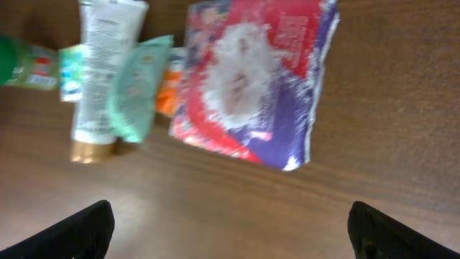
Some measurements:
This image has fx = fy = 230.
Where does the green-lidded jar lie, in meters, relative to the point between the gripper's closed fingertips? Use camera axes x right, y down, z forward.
-0.277, -0.123, 0.228
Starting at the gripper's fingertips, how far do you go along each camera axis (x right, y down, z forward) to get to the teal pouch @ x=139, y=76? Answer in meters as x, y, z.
-0.094, -0.090, 0.154
